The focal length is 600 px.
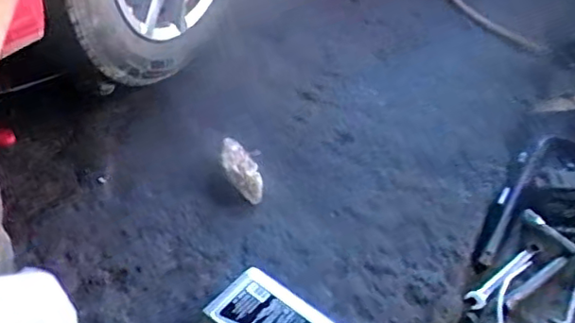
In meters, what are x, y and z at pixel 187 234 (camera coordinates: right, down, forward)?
(-0.161, 0.118, 0.977)

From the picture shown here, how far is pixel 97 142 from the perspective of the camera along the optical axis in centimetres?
106.3

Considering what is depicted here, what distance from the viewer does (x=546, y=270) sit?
102.2 cm

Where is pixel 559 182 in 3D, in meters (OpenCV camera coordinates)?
(0.450, 0.035, 0.999)

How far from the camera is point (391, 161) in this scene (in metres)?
1.09

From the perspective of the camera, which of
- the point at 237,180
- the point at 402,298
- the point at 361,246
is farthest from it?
the point at 237,180

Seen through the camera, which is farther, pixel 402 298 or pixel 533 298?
pixel 533 298

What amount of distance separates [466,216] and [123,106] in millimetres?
625

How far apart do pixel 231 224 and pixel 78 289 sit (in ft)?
0.82

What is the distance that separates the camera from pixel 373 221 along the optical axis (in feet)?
3.35

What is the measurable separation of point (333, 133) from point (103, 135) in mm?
407

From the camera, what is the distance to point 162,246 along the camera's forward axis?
0.98m

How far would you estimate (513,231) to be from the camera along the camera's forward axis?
102.3 cm

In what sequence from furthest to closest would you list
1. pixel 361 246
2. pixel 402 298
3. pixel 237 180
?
pixel 237 180
pixel 361 246
pixel 402 298

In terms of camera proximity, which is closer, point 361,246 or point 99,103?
point 361,246

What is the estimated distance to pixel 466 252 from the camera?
96.6cm

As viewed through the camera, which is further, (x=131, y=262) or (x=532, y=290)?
(x=532, y=290)

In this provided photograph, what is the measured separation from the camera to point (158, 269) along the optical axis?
3.125 ft

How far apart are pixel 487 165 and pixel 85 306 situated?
69.8 cm

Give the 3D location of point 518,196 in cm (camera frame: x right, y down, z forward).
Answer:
(42.2, 6.5, 110.2)

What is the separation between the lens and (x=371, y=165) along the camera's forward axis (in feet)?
3.53

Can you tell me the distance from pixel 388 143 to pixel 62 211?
1.880 feet

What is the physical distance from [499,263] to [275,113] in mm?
491
